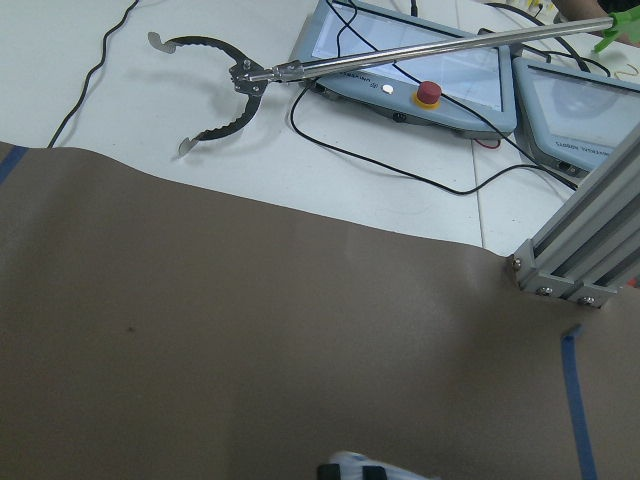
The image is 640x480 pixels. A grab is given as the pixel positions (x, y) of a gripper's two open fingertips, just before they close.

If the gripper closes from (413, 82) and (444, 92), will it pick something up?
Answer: No

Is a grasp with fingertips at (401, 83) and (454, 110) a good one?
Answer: Yes

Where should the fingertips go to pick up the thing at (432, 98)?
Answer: [[407, 82], [448, 114]]

